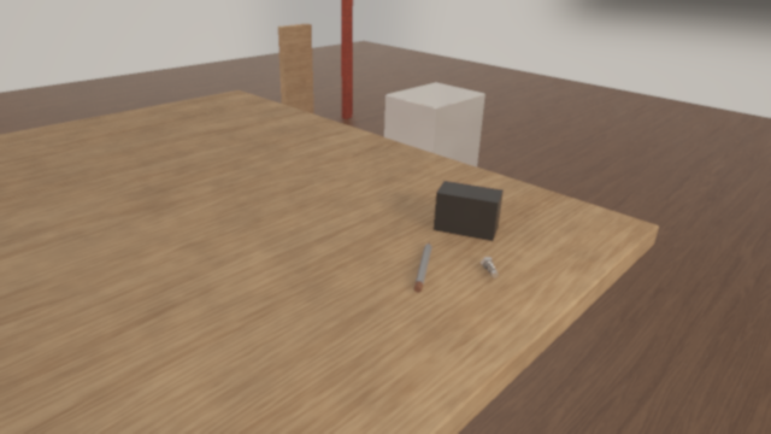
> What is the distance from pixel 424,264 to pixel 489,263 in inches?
2.8
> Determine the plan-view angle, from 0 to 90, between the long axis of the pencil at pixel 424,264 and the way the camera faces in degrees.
10
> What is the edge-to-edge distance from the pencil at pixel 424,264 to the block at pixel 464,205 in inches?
1.5
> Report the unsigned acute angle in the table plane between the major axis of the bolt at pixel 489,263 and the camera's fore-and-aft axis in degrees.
11
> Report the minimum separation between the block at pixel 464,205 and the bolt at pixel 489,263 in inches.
2.3
